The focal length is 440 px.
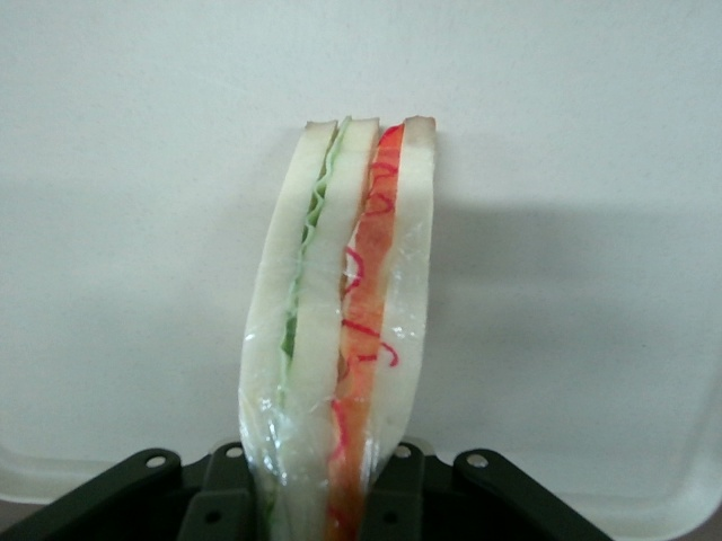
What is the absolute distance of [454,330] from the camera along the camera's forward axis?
188mm

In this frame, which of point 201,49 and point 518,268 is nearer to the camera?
point 201,49

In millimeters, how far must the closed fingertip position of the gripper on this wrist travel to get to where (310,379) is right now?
61

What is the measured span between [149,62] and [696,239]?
22.0 cm

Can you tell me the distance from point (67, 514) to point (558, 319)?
0.575ft

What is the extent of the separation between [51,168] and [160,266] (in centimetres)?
5.6

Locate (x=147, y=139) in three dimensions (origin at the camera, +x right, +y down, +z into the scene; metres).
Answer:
(-0.084, -0.053, 0.168)

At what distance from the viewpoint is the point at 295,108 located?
0.162m

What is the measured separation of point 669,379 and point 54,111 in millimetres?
276

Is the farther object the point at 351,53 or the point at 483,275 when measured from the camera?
the point at 483,275

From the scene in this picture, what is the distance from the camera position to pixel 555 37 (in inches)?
5.96

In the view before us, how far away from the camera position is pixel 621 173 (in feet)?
0.540

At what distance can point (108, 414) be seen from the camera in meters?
0.207

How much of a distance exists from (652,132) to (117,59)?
198mm

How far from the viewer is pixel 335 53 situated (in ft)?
0.512

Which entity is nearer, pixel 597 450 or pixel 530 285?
pixel 530 285

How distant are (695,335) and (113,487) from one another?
21.7 centimetres

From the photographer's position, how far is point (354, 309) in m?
0.116

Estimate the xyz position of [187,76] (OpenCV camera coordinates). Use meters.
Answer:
(-0.065, -0.074, 0.160)

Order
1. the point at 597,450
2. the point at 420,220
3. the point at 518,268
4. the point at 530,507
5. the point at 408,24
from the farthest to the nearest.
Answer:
the point at 597,450 → the point at 518,268 → the point at 408,24 → the point at 420,220 → the point at 530,507

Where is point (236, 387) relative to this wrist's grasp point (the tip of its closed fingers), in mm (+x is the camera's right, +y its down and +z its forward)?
(-46, -2, 36)

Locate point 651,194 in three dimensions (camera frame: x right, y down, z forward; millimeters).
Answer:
(110, -31, 167)

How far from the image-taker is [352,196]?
0.131 metres

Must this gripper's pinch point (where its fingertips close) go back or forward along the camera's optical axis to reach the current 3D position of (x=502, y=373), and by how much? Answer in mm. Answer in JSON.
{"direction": "forward", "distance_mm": 30}

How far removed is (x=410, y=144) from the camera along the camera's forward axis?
142 millimetres

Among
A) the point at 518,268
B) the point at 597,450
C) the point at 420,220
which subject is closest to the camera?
the point at 420,220

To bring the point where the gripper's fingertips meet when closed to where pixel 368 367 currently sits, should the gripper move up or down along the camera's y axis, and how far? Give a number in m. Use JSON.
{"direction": "up", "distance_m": 0.029}
